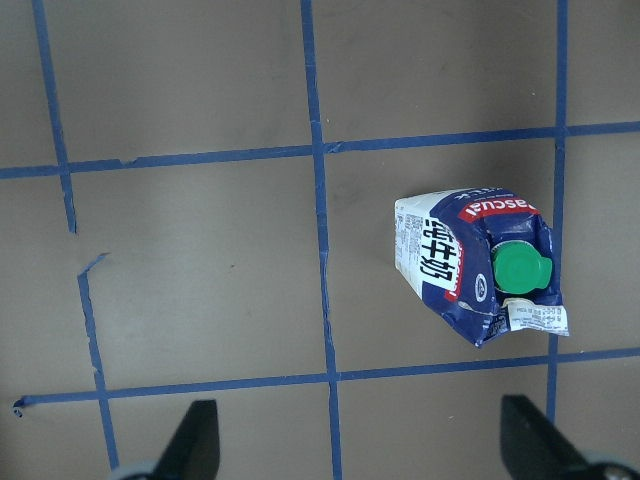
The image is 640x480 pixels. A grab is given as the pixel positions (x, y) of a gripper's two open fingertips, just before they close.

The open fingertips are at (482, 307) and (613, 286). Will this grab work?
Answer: No

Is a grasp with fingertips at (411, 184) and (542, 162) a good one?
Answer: No

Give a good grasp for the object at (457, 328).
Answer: [[434, 319], [566, 297]]

